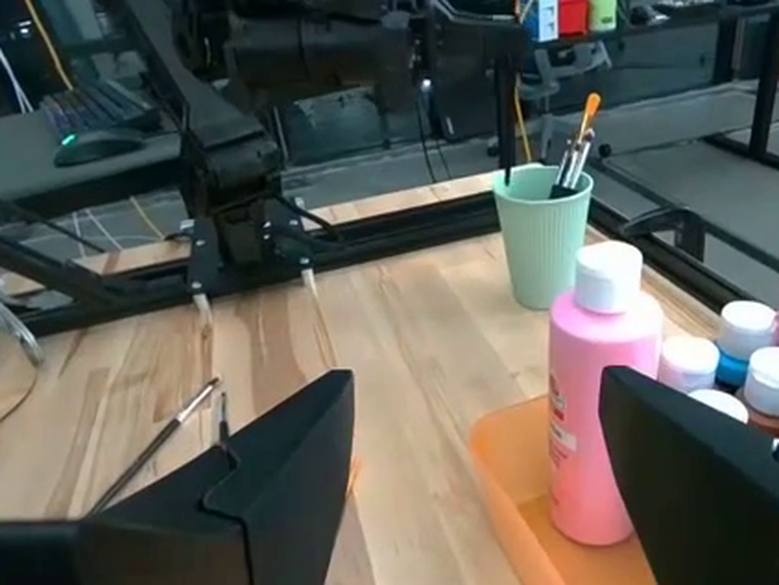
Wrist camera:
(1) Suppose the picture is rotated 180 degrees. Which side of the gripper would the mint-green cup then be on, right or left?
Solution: Left
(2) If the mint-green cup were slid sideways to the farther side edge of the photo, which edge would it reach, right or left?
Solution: Left
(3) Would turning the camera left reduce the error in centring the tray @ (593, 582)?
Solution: No
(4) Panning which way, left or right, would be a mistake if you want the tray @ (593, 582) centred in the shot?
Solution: Left
